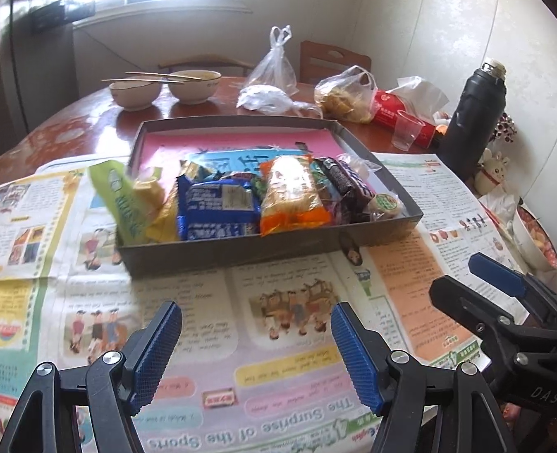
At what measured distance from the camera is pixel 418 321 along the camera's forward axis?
20.5 cm

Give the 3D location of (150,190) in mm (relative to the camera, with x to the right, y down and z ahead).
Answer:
(-107, -31, 194)

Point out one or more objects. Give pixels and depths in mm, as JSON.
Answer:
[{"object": "shallow grey rectangular cardboard tray", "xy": [264, 247], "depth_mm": 200}, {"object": "newspaper-covered round bench", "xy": [285, 307], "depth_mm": 195}]

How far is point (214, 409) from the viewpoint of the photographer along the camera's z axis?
12.8 cm

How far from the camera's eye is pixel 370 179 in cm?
33.0

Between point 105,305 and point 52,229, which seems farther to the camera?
point 52,229

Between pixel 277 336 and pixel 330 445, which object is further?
pixel 277 336

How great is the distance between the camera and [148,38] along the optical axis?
2.909ft

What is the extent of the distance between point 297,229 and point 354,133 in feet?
1.28

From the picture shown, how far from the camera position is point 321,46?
1.05 metres

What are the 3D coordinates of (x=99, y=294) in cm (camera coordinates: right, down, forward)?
(-14.3, 5.4, 16.3)

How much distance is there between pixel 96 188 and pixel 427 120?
65.3 cm

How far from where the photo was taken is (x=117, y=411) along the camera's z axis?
0.142ft

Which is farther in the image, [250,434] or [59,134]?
[59,134]

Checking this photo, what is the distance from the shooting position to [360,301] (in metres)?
0.21

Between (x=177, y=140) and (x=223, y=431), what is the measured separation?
334 millimetres

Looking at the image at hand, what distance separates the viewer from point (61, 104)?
0.72 m

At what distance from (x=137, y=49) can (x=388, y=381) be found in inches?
57.27
